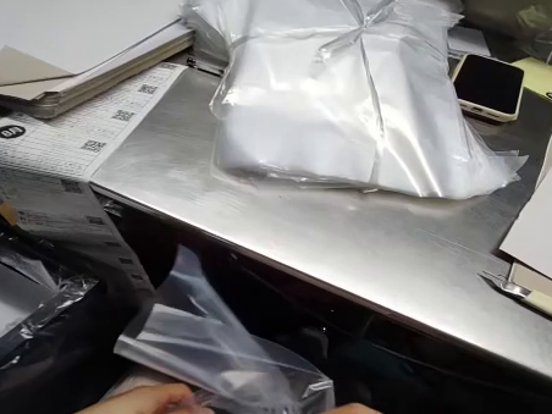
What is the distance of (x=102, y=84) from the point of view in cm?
30.7

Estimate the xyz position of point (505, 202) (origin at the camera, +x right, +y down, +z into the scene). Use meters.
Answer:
(0.183, -0.003, 0.325)

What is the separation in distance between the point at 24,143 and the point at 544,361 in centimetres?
38.9

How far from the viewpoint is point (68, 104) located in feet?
0.935

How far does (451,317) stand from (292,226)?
123 mm

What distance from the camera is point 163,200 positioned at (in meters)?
0.263

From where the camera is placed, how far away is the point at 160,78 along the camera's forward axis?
0.358 metres

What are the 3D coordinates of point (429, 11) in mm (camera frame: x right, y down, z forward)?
(163, -277, 448)

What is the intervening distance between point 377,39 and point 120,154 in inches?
10.53

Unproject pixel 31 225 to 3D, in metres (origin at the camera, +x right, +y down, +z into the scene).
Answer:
(-0.219, 0.022, 0.330)

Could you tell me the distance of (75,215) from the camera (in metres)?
0.309

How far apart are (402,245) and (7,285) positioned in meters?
0.457

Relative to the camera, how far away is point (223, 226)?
0.258m

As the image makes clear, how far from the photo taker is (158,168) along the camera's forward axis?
281mm

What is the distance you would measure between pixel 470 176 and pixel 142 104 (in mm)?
277

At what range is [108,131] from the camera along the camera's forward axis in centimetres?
29.8

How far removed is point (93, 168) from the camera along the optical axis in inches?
10.47
